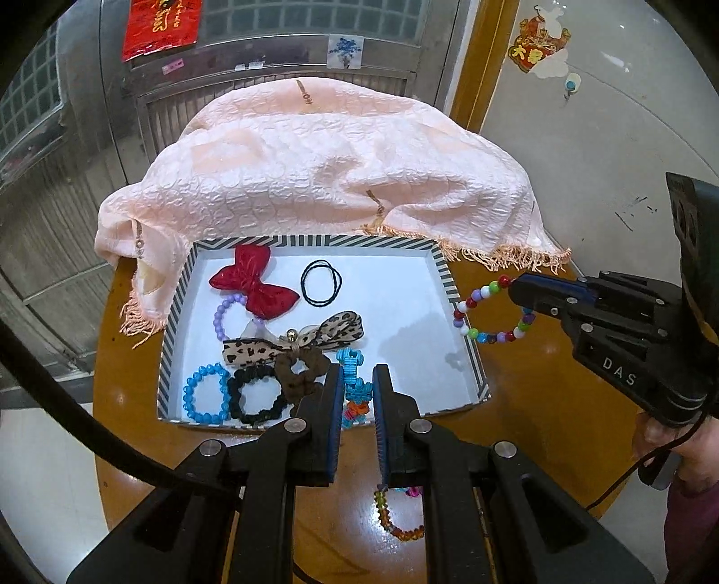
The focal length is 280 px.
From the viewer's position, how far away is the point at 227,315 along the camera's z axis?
0.295m

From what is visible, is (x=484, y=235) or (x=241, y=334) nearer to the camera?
(x=241, y=334)

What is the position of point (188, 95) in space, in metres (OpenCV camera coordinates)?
(-0.352, -0.424, 0.361)

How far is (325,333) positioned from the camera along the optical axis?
0.269 m

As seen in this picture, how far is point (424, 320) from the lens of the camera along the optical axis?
1.090ft

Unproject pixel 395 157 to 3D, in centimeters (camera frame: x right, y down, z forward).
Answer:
(5.1, -21.1, 36.4)

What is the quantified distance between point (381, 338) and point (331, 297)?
0.077 meters

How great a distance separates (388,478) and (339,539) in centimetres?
20.8

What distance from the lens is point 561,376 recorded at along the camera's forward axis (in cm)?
31.1

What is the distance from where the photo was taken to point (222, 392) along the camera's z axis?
0.241m

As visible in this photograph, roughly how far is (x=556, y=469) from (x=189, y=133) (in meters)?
0.832

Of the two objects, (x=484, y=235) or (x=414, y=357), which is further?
(x=484, y=235)

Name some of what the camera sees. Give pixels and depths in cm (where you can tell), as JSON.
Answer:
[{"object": "multicolour bead bracelet", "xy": [489, 310]}, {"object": "leopard bow scrunchie", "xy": [296, 346], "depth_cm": 26.9}, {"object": "striped-rim tray", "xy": [453, 288], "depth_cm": 32.5}, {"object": "table", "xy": [517, 395], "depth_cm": 28.9}, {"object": "blue knotted bracelet", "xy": [353, 372]}, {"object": "purple bead bracelet", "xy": [221, 314]}]

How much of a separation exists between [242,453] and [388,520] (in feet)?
0.703

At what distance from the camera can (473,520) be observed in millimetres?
41

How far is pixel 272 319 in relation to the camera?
0.990 feet

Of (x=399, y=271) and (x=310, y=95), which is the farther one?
(x=310, y=95)

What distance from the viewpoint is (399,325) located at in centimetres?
32.2
